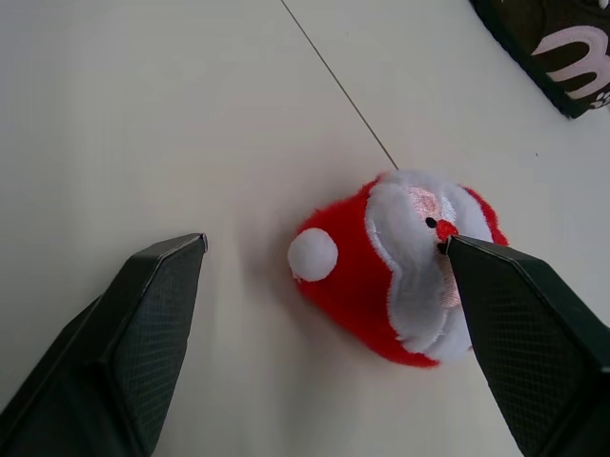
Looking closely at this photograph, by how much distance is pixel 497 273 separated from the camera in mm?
76

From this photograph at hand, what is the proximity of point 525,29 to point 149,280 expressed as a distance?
1.365ft

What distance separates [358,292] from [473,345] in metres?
0.037

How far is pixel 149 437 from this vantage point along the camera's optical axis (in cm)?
6.6

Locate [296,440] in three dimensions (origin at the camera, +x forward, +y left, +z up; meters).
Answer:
(0.112, 0.001, -0.064)

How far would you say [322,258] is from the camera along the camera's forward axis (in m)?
0.111

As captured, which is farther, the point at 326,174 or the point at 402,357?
the point at 326,174

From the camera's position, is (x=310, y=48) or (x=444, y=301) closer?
(x=444, y=301)

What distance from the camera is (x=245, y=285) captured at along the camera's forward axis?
123 millimetres

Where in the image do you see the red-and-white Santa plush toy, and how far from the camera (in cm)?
(400, 272), 11.2 cm

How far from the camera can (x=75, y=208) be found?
0.105 meters

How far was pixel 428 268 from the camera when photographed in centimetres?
11.2

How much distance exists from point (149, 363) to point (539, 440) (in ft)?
0.223

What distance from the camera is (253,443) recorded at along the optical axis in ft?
0.340

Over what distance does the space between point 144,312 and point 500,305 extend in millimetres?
67

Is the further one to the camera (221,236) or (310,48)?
(310,48)

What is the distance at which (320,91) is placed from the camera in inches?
7.68

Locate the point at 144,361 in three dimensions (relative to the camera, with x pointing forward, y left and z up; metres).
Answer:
(0.063, 0.026, -0.023)
